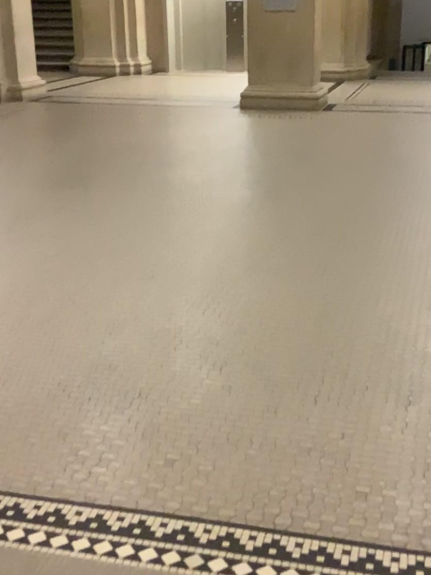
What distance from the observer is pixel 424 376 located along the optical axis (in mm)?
3080

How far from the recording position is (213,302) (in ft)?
12.6

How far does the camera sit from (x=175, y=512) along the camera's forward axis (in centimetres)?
234

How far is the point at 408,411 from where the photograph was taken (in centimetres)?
283

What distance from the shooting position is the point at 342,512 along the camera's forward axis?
2.31 m

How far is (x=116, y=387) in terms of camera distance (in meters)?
3.06

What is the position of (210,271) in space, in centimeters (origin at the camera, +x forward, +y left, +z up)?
(423, 3, 8)

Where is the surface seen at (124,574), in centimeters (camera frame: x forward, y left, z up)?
(210, 22, -71)

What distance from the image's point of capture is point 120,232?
488 centimetres

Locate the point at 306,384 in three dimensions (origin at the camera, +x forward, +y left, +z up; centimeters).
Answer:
(304, -34, -36)

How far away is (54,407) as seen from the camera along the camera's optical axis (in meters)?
2.93

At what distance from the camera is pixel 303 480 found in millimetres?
2457
